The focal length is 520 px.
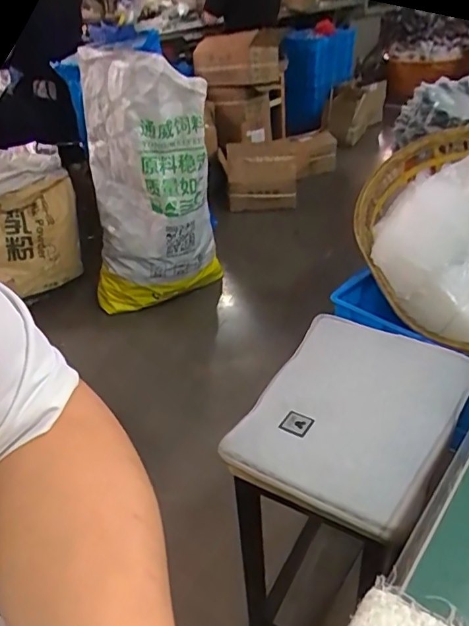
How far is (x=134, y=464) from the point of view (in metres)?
0.297

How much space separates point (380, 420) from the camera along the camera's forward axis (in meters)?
0.701

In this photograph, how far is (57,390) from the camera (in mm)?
302

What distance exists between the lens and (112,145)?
1.607 metres

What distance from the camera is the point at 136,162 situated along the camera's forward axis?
1.565 metres

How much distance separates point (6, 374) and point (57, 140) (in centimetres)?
220.4

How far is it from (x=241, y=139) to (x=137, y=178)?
114.6 cm

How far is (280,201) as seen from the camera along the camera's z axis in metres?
2.532

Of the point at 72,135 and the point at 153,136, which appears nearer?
the point at 153,136

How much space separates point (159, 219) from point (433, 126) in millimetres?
1088

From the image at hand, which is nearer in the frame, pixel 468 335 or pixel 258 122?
pixel 468 335

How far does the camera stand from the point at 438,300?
4.068ft

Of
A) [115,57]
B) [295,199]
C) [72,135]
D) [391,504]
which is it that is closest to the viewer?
[391,504]

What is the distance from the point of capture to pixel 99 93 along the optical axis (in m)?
1.577

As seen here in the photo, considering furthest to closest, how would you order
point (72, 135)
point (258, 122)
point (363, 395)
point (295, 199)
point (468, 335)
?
point (258, 122) > point (295, 199) > point (72, 135) > point (468, 335) > point (363, 395)

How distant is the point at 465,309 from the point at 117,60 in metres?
1.131

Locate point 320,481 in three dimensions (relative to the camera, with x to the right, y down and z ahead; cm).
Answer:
(10.1, 19.8, 60.8)

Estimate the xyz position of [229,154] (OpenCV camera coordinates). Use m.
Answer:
(-0.026, -0.794, 2.611)

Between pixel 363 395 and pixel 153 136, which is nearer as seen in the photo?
pixel 363 395

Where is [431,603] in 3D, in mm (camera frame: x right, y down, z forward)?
(103, 152, 272)

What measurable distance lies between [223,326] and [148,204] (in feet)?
2.508

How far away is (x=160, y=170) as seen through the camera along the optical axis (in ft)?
5.074

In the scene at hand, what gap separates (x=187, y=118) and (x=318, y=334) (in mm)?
923
